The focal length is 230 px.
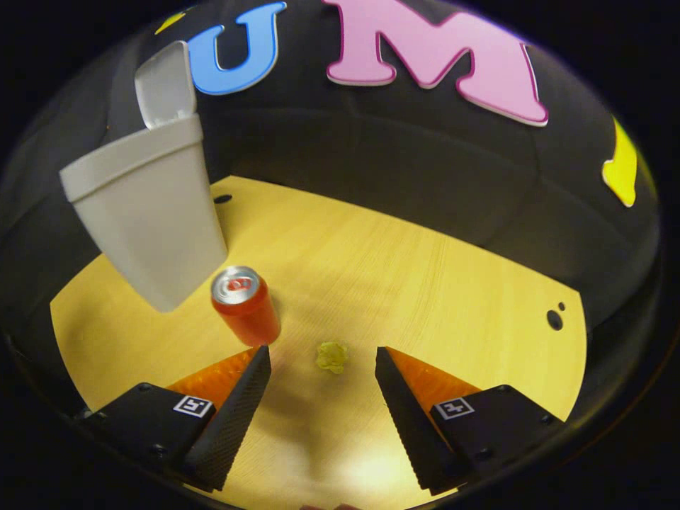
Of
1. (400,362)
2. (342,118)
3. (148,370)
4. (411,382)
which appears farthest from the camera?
(342,118)

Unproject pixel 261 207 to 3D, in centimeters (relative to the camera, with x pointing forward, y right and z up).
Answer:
(53.0, -19.3, 13.6)

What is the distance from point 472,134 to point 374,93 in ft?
0.61

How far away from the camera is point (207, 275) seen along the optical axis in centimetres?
33.3

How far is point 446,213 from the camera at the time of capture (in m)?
0.45

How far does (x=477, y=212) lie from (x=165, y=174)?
0.54 meters

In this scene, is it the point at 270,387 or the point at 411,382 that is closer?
the point at 411,382

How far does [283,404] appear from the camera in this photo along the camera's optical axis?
0.20 meters

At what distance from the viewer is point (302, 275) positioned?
1.194 ft

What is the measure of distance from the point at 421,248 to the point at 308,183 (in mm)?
343

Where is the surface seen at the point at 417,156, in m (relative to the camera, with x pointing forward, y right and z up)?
(0.376, 0.150, 0.212)

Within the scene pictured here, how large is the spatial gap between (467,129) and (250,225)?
485 millimetres

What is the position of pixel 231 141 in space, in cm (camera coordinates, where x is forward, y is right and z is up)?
(52.5, -30.5, 37.8)

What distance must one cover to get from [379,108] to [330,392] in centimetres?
50.0

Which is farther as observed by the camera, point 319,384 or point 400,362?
point 319,384

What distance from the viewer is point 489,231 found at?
41.8cm

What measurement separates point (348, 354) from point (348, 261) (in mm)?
188

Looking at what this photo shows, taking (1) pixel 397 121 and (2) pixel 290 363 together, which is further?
(1) pixel 397 121

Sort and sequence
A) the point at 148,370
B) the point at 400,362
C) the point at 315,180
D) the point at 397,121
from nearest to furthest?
1. the point at 400,362
2. the point at 148,370
3. the point at 397,121
4. the point at 315,180

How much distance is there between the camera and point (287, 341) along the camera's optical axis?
26.7cm

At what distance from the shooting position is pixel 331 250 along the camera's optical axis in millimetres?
415

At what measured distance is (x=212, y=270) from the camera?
0.34m

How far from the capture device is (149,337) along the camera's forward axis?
22.7cm
